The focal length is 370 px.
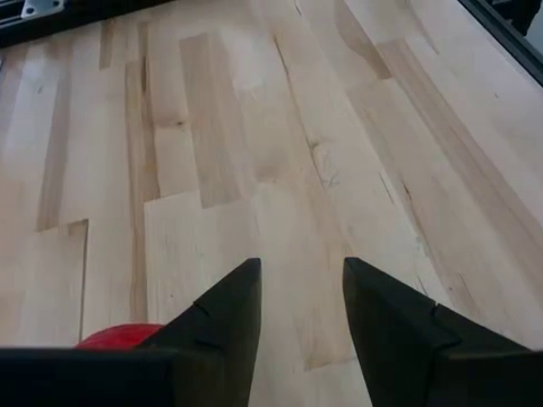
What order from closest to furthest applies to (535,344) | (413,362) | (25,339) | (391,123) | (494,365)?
(494,365), (413,362), (535,344), (25,339), (391,123)

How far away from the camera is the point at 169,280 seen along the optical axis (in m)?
0.240

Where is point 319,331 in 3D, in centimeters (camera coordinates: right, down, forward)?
(2.8, 7.4, 20.9)

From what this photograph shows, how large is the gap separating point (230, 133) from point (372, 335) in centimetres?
24.3

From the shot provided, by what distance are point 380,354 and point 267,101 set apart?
0.269 meters

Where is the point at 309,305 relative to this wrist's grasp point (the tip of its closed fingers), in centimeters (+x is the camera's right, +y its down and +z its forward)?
(1.3, 4.1, 10.9)

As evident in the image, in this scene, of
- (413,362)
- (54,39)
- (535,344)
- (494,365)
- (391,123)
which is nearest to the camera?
(494,365)

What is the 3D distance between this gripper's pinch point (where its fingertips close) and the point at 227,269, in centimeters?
13.7

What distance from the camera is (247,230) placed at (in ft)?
0.827

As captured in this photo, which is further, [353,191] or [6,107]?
[6,107]

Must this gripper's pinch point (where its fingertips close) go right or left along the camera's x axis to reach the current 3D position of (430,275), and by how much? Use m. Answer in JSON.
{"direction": "right", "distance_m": 0.085}

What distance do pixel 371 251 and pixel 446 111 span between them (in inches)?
5.33

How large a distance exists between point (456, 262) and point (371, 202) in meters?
0.064

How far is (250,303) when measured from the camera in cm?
7.9

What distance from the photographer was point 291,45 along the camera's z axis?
0.353m

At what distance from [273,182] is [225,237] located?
0.054m

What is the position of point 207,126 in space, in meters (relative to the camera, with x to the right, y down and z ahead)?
(-0.054, -0.066, 0.312)

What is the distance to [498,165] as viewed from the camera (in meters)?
0.250

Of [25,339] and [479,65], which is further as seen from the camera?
[479,65]

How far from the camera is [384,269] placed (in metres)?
0.224

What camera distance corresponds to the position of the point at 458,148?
0.861ft

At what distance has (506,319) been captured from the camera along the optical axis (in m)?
0.198

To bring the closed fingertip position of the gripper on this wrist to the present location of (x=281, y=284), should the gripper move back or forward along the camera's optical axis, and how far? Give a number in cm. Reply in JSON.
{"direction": "forward", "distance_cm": 11.8}

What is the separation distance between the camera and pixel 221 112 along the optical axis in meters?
0.318

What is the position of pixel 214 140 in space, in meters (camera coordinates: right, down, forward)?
(-0.047, -0.052, 0.302)

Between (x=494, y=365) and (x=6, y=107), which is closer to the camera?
(x=494, y=365)

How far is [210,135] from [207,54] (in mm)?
111
